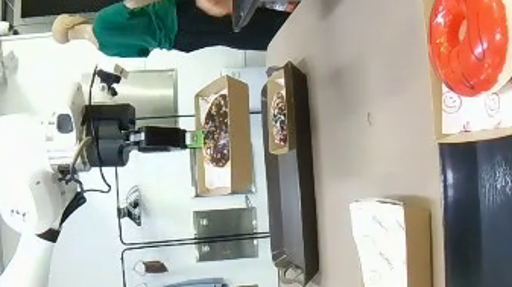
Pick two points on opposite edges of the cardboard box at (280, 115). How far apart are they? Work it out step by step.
True size ≈ 15.1 cm
Edge pixels: (279, 69), (282, 154)
Size in pixels = √((282 − 279)² + (154 − 69)²) = 85 px
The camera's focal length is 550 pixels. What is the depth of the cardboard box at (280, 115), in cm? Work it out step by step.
Distance = focal length × true size / size in pixels = 550 × 15.1 / 85 = 97.7 cm
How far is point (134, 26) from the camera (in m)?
2.679
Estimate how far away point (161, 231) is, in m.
4.319
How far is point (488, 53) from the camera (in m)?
0.332
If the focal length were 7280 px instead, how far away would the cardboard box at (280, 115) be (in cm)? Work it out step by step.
Distance = focal length × true size / size in pixels = 7280 × 15.1 / 85 = 1293.3 cm
